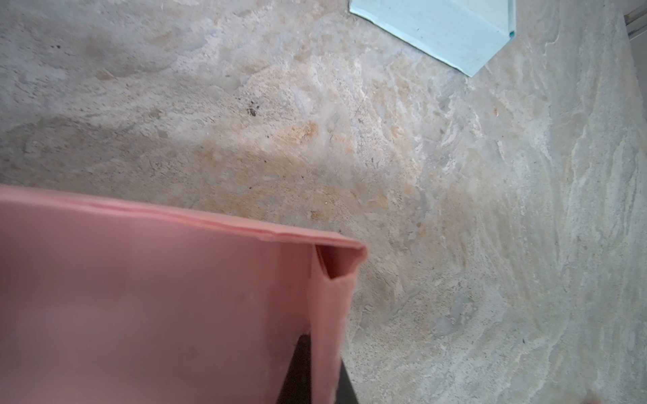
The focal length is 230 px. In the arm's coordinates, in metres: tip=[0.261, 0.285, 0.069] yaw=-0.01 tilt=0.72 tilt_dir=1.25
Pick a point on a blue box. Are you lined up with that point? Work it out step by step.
Blue box: pixel (437, 31)
Spot straight below the gripper: (285, 319)
Offset right in the image ≈ 0.135 m
Offset up in the image ≈ 0.234 m
Image right, in the arm's axes = (cos(yaw), sin(yaw)) = (cos(-0.01), sin(-0.01)) = (1.000, -0.010)
Image up, in the arm's axes = (-sin(yaw), cos(yaw)) = (0.010, 1.000)
Move = offset right × image right + offset up × image up = 0.135 × (1.000, -0.010) + 0.234 × (0.010, 1.000) = (0.137, 0.233) m
Goal = tip + move = (0.261, 0.285) + (0.137, 0.233) = (0.398, 0.518) m
Length of the move = √(0.137² + 0.233²) = 0.270 m
Lined up (within 0.02 m)? 0.270 ≥ 0.02, so no
